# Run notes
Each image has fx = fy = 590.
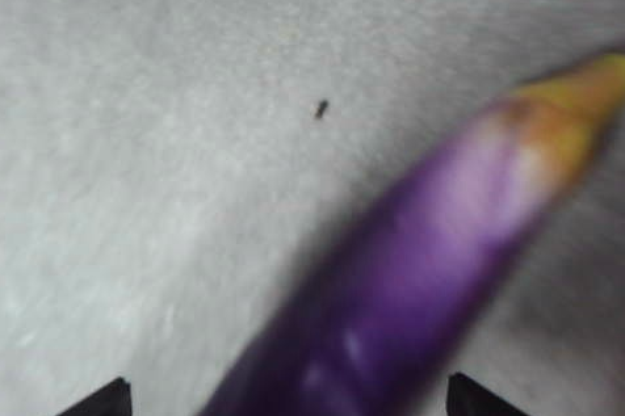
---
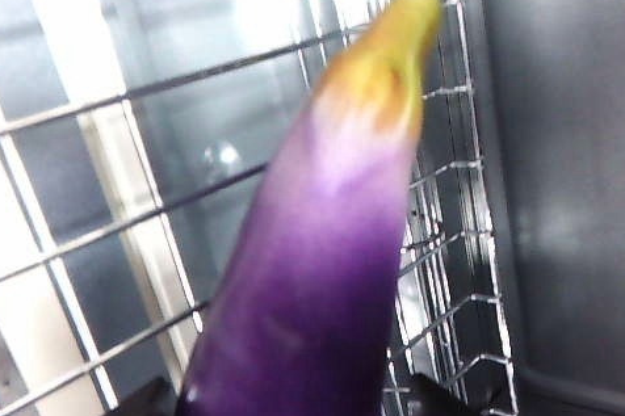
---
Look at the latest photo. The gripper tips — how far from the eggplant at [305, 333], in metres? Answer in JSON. {"estimate_m": 0.024}
